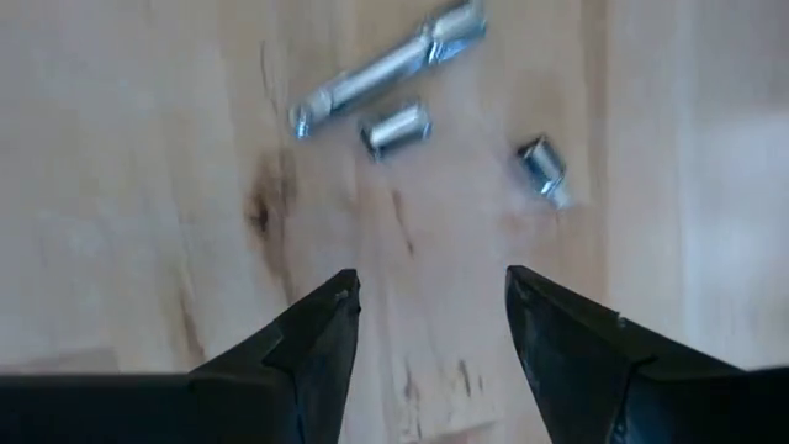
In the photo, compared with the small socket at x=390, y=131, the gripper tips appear lower.
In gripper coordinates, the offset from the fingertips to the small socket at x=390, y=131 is 1 cm left, 4 cm up and 4 cm forward.
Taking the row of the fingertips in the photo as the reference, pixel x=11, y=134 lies above it.
